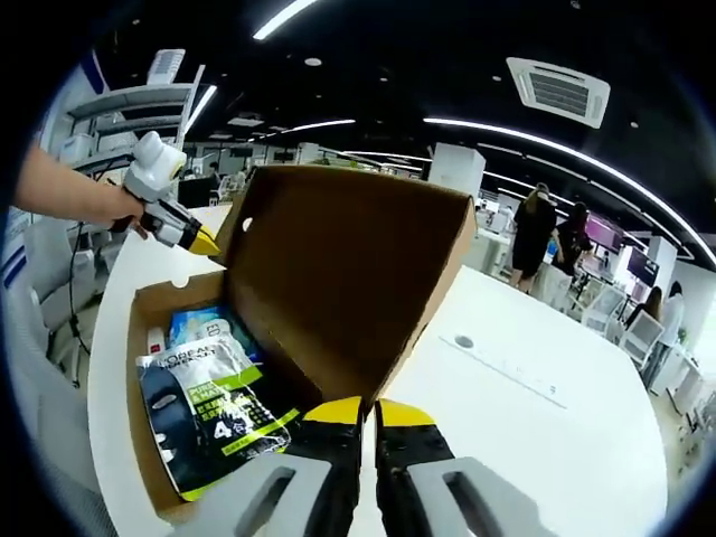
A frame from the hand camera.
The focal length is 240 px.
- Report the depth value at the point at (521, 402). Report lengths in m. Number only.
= 0.287
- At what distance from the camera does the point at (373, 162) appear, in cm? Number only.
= 563.1
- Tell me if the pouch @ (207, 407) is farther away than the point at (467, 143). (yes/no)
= No.
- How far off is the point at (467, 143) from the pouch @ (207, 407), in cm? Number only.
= 602.2
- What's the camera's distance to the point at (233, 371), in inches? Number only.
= 7.2
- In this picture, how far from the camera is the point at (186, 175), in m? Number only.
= 4.071
